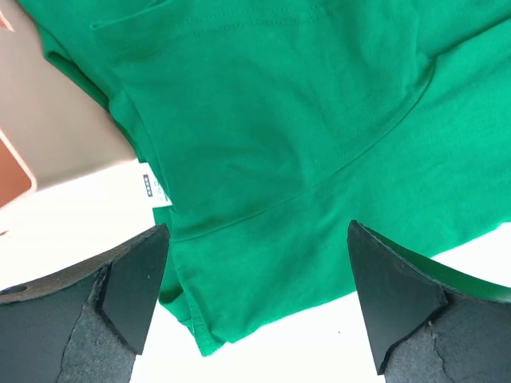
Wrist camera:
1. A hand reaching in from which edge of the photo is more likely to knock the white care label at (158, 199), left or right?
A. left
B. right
A
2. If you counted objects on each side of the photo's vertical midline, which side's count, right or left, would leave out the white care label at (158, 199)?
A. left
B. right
B
